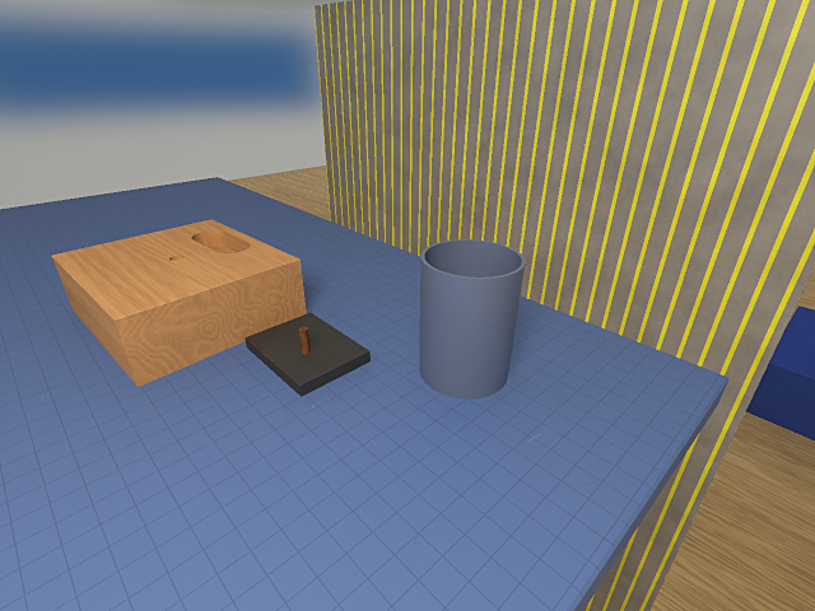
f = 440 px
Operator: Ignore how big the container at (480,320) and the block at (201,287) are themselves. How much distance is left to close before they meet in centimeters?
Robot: 13.2
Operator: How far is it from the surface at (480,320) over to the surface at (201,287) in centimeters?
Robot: 22.0
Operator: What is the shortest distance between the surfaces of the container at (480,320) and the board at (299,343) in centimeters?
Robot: 4.1
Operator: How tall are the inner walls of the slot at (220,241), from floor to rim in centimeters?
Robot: 1.8
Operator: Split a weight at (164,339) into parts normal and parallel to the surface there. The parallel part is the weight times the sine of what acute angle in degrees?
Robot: 90
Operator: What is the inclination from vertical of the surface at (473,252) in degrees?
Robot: 0
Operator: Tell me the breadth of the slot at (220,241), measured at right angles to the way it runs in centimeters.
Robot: 3.4
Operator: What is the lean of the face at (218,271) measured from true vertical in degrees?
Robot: 90
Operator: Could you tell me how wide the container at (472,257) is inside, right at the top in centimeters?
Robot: 6.7
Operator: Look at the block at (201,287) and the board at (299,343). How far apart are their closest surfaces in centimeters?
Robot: 1.1
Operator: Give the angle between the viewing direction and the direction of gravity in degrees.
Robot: 62
